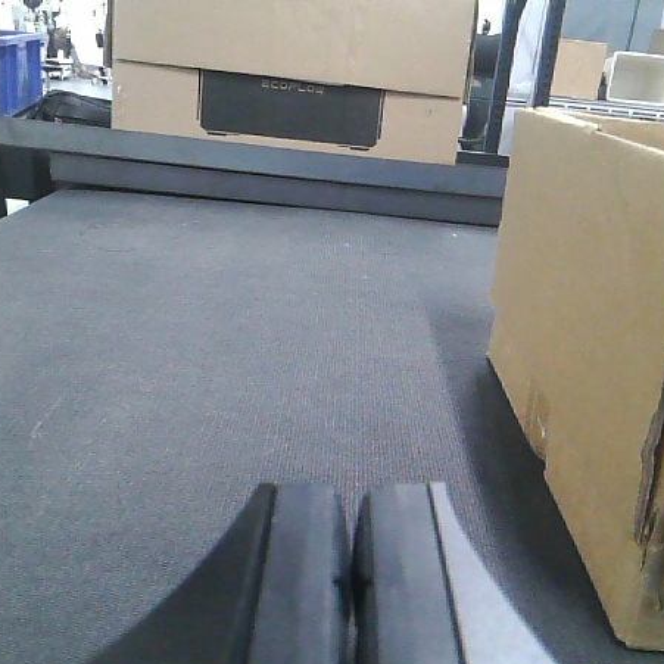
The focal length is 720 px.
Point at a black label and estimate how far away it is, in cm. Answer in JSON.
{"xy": [242, 103], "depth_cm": 92.8}
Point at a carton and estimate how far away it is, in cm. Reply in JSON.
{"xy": [657, 346], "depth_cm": 26.2}
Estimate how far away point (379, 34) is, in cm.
91.3
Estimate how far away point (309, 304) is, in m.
0.632
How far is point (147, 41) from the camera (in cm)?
89.7
